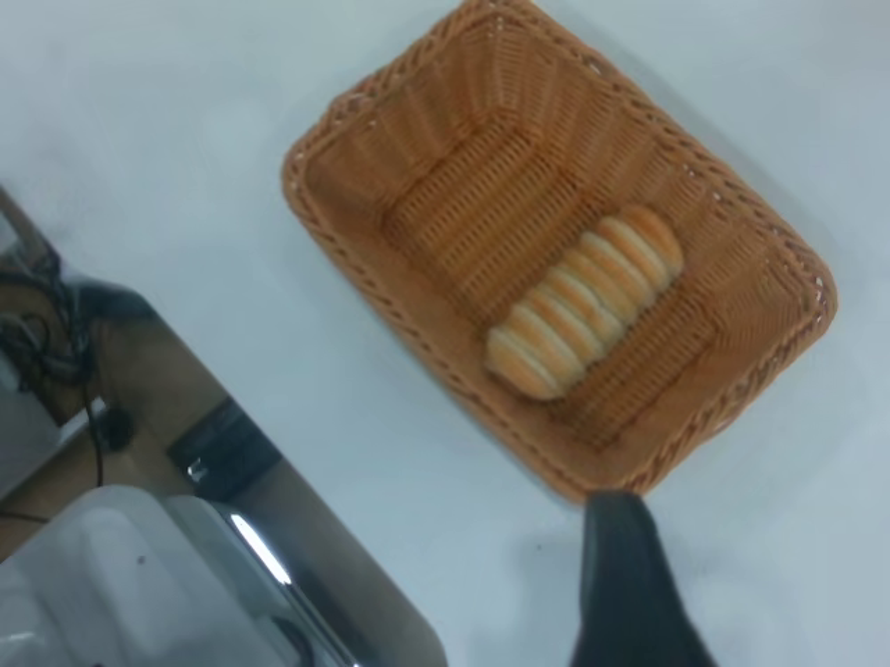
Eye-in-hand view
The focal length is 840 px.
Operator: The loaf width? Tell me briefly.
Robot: About 6.3 centimeters across.
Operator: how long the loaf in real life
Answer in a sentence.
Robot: It's 14.1 centimeters long.
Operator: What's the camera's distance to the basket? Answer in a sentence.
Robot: The depth is 56.6 centimeters.
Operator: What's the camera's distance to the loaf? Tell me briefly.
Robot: 51.7 centimeters or so.
